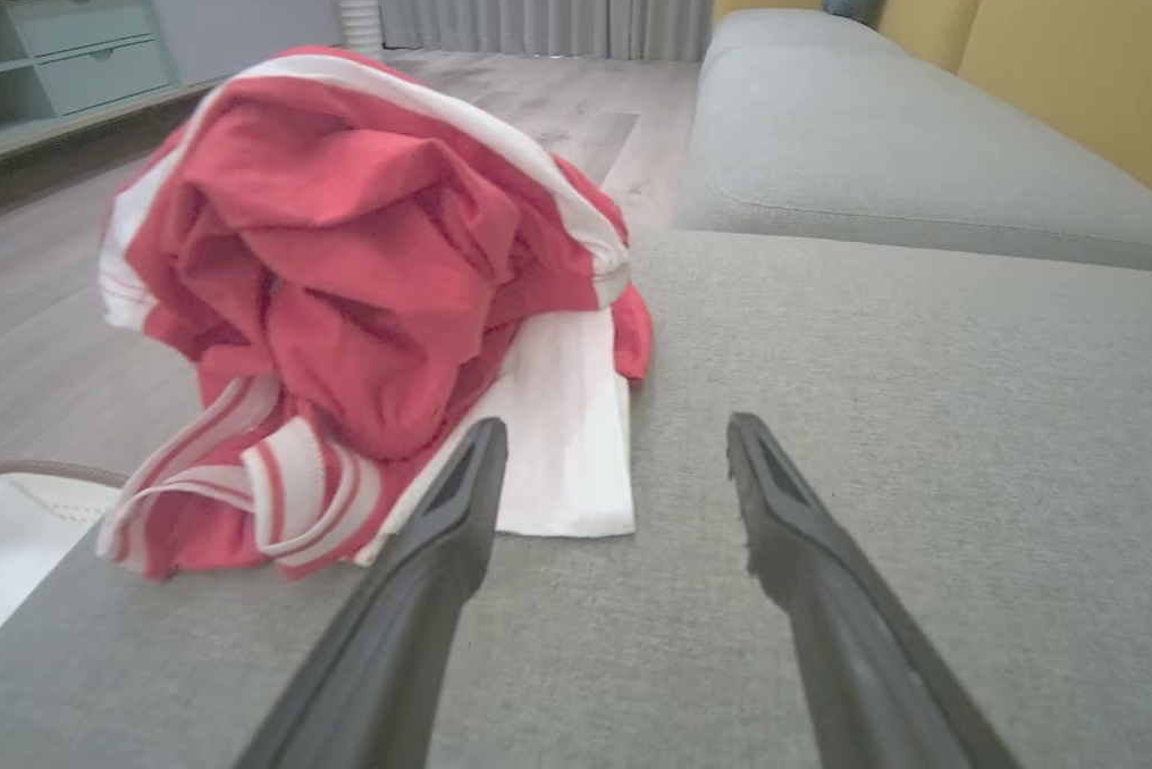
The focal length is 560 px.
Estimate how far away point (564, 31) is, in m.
3.31
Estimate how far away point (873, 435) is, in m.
0.23
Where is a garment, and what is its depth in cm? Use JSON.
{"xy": [349, 231], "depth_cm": 17.1}
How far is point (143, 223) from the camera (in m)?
0.18
